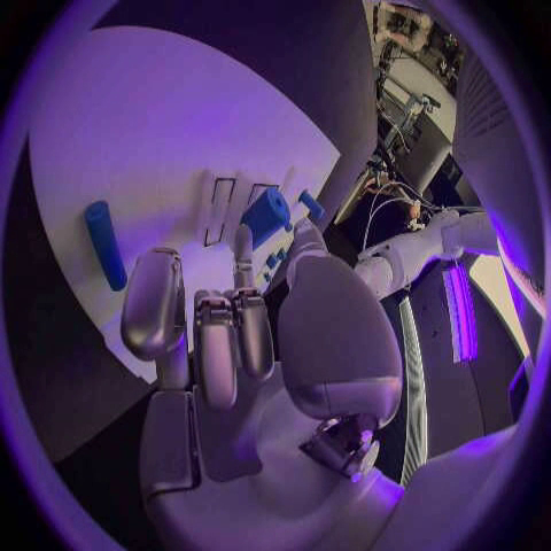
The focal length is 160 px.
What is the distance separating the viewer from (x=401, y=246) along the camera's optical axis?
31.2 centimetres

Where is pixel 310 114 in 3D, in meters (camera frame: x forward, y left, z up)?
(0.134, -0.044, 0.144)

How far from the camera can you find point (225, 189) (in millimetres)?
110

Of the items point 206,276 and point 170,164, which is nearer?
point 170,164

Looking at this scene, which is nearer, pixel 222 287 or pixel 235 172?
pixel 235 172

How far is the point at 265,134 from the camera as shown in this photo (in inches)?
4.55

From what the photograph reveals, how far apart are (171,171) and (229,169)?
0.048 metres

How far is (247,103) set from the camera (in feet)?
0.277

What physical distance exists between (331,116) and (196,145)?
0.188 metres

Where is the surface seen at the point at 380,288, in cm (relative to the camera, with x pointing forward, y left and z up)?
(31.1, -25.9, -2.6)

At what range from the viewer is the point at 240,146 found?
0.106m

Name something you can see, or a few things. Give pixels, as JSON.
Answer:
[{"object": "smooth blue cylinder", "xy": [105, 243]}]

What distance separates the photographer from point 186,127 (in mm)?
68

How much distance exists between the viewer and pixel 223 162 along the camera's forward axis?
4.14 inches

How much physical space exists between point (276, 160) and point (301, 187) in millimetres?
90

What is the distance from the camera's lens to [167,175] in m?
0.078

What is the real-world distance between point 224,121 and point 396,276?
42.4 cm
